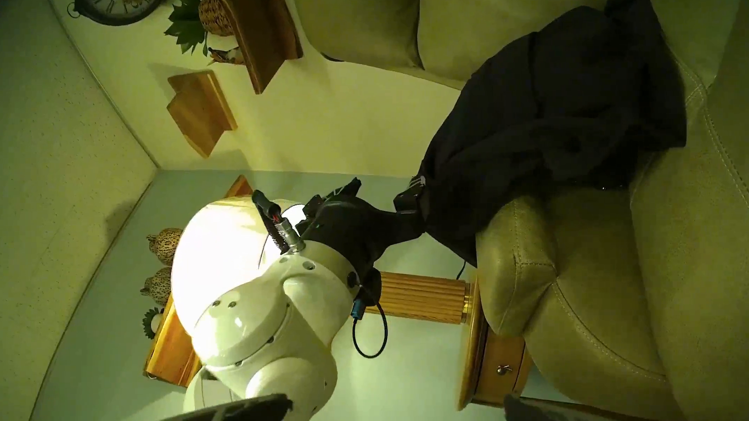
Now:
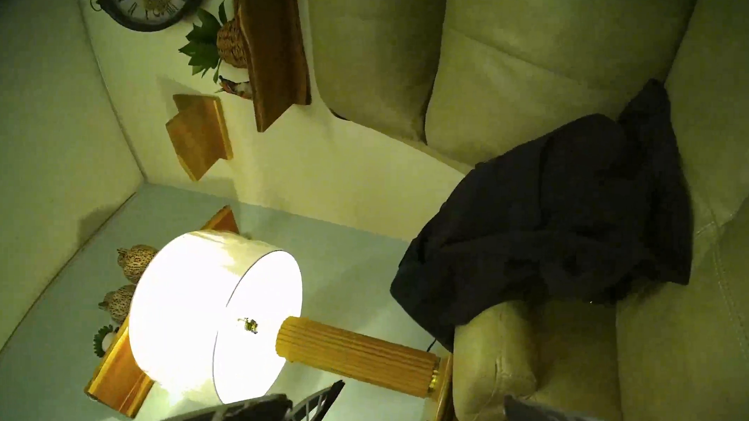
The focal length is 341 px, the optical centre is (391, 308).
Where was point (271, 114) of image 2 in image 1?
[266, 73]
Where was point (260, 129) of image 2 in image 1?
[258, 91]
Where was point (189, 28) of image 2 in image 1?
[170, 10]
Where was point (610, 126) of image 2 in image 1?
[595, 15]
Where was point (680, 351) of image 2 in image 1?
[686, 209]
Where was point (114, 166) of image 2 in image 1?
[125, 160]
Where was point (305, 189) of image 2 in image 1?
[312, 144]
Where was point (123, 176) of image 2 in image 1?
[136, 169]
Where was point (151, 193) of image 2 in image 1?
[166, 180]
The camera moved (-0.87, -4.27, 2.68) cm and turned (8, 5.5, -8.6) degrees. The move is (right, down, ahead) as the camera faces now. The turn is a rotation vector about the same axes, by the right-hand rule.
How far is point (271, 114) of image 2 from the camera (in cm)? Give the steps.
In image 1: (266, 73)
Lens distortion: too large to triangulate
Depth ≈ 110.4 cm
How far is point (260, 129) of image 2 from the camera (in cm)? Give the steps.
In image 1: (258, 91)
Lens distortion: too large to triangulate
Depth ≈ 109.4 cm
